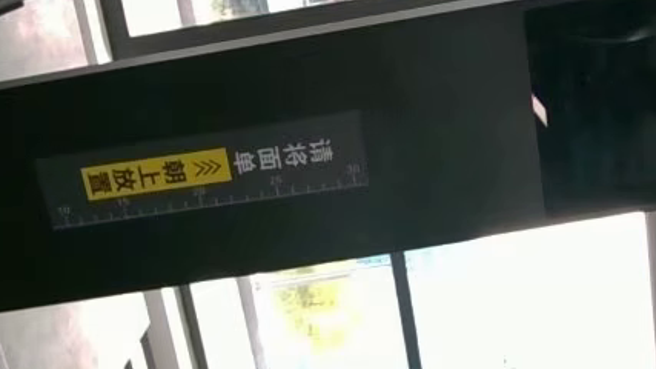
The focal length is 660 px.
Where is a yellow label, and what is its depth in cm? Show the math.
Location: (198, 168)
Endpoints: (84, 185), (227, 164)
Size in pixels = √((227 - 84)² + (185 - 164)²) = 145 px
Physical size ≈ 8.1 cm
Distance from the camera = focal length · physical size / size in pixels = 660 · 8.1 / 145 = 36.9 cm
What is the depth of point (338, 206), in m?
0.37
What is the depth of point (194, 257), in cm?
37.4
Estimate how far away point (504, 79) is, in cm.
35.0
